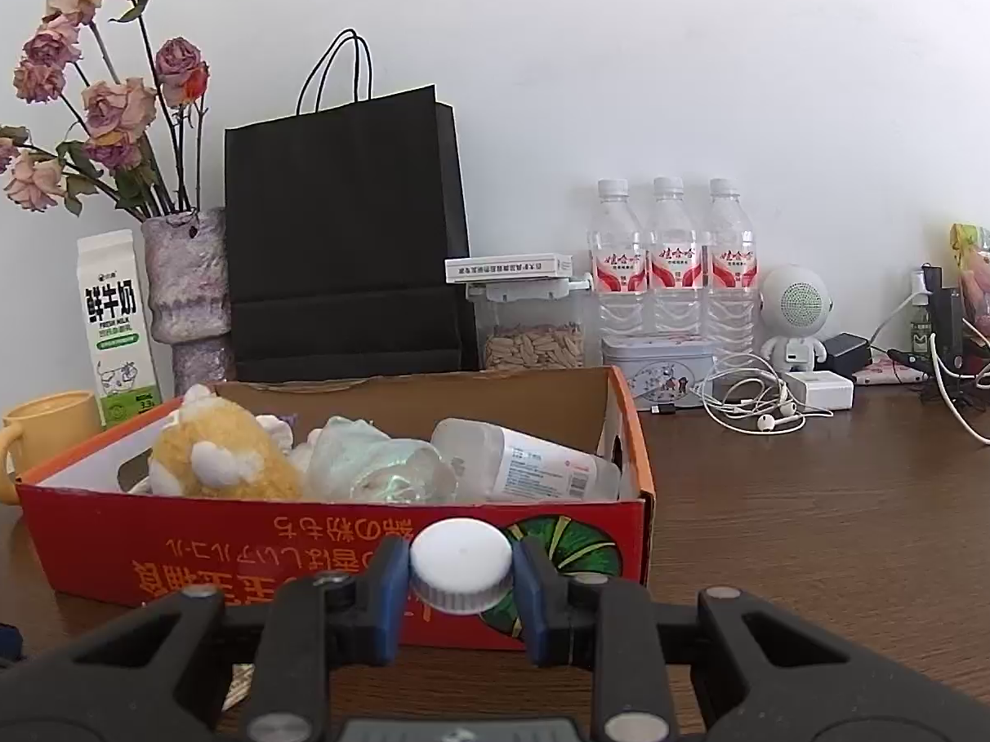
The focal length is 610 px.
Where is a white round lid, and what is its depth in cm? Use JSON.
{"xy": [461, 561], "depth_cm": 12.6}
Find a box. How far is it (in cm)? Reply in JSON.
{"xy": [108, 542], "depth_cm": 26.1}
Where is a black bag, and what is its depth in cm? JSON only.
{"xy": [344, 203], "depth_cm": 57.9}
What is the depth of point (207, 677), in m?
0.074
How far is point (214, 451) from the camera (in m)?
0.242
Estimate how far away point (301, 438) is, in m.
0.477
